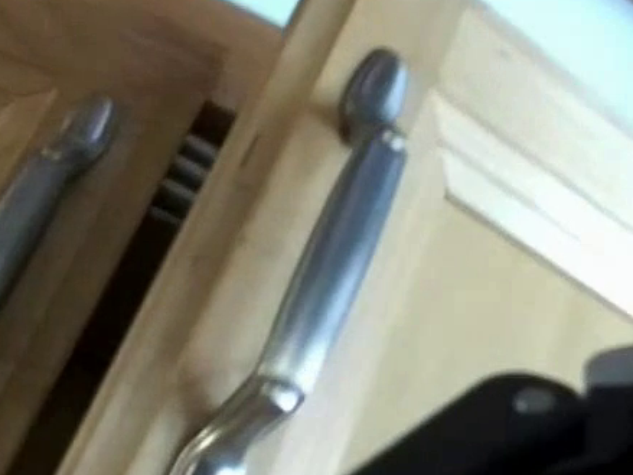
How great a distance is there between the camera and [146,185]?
35.8cm

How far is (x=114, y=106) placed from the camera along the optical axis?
359 mm

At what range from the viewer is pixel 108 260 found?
34.7 cm

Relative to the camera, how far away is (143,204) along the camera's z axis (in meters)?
0.356

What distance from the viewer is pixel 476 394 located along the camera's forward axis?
0.121 metres

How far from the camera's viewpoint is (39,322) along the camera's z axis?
13.13 inches

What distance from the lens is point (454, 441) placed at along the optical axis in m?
0.112

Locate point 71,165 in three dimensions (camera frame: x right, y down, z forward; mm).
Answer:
(-71, -21, 342)

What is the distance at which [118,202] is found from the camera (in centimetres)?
35.3

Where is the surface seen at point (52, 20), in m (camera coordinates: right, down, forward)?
(-0.081, -0.069, 0.368)

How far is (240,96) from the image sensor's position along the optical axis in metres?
0.393
